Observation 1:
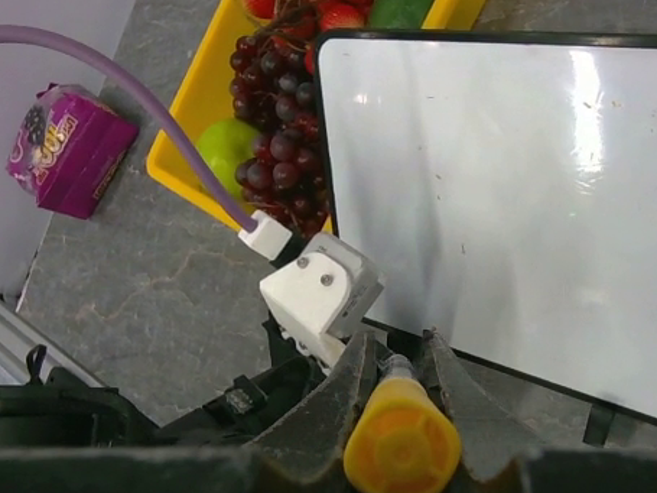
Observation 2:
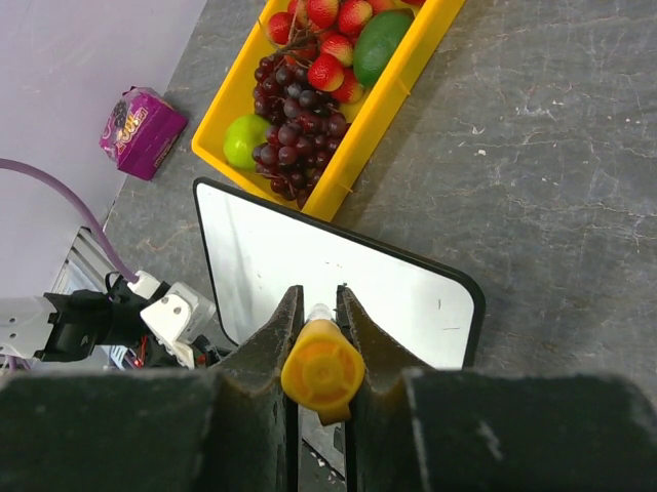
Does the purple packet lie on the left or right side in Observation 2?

left

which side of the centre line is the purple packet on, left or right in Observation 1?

left

